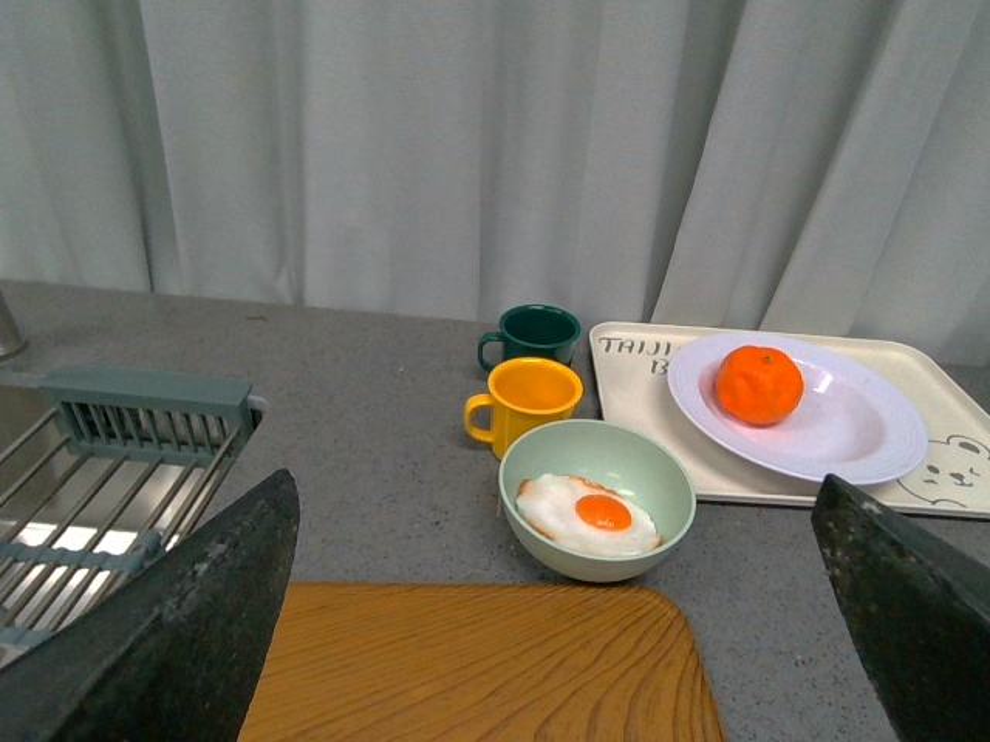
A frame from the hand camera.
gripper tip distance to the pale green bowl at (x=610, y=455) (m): 0.386
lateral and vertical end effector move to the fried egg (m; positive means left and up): (-0.058, -0.236)
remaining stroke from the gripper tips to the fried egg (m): 0.250
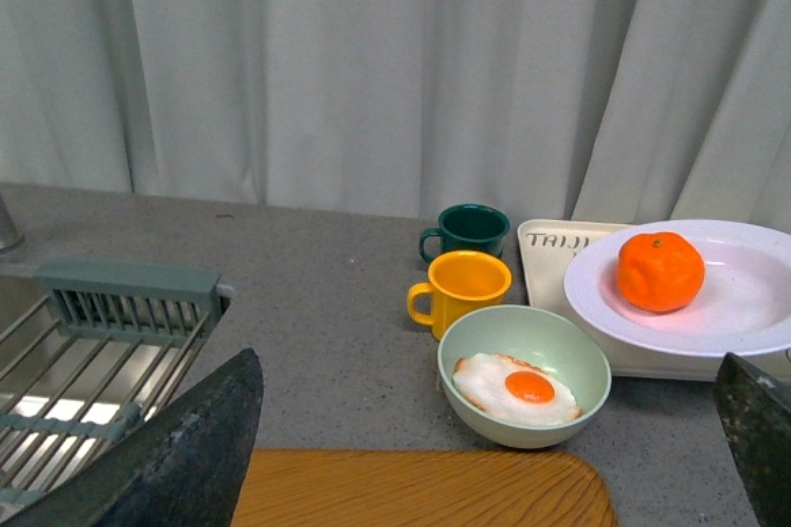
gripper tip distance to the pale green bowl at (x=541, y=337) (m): 0.384
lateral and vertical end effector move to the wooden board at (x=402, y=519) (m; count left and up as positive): (+0.031, -0.254)
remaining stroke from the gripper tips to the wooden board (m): 0.148
